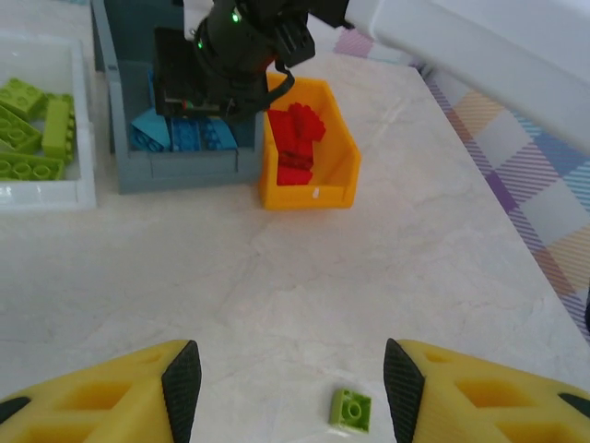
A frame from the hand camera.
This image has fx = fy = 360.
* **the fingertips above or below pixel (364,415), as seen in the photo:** Above
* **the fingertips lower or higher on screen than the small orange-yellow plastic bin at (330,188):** Lower
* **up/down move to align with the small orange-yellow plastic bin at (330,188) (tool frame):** Down 8.5 cm
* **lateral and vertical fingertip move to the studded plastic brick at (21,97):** Left 27.7 cm and up 2.6 cm
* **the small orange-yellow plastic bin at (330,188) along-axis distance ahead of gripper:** 35.0 cm
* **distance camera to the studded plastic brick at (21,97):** 37.0 cm
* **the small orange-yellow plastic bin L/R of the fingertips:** Right
